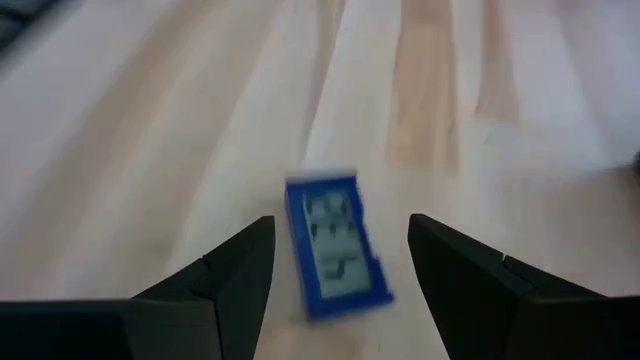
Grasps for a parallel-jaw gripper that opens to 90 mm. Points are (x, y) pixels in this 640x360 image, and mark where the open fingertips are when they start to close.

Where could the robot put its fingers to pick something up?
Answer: [[270, 256], [385, 234]]

